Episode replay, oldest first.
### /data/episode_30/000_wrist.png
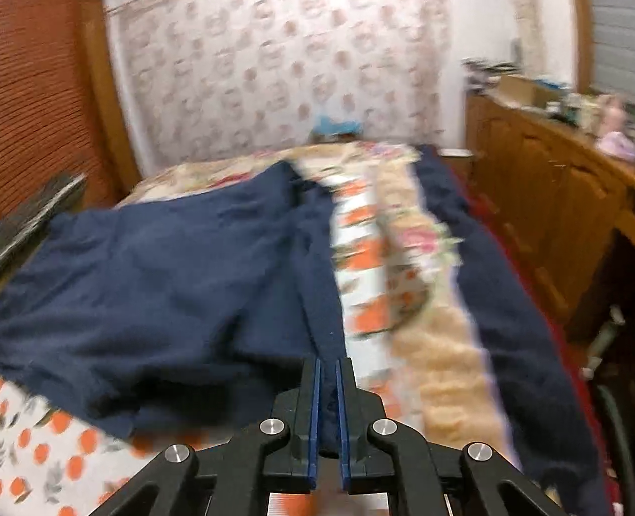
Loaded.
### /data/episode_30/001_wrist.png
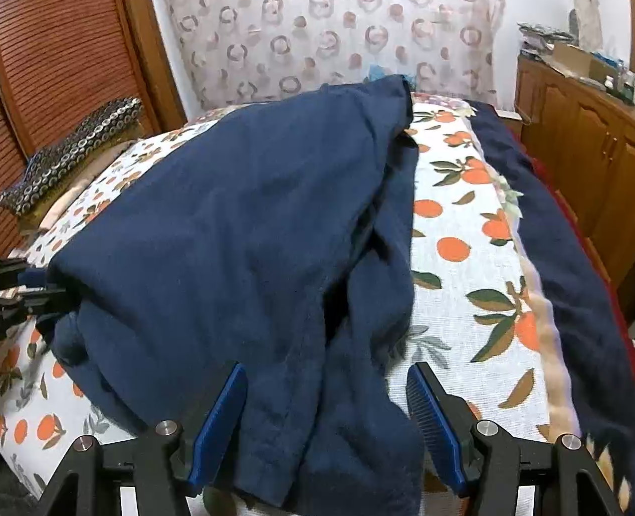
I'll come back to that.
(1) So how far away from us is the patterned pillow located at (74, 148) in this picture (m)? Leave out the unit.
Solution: 0.36
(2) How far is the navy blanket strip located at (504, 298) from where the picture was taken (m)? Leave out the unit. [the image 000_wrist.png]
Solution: 0.54
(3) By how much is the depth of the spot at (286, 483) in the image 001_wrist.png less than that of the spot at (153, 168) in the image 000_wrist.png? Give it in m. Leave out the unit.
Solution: 2.10
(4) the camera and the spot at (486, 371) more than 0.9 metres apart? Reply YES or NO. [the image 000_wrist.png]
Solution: NO
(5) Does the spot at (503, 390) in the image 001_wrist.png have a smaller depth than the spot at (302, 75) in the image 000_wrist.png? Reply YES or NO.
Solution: YES
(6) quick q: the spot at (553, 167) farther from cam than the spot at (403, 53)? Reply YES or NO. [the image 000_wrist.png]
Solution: NO
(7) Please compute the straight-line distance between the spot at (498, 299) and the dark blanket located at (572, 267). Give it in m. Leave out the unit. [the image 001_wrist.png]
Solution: 0.49
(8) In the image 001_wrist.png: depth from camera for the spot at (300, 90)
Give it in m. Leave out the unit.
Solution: 1.95
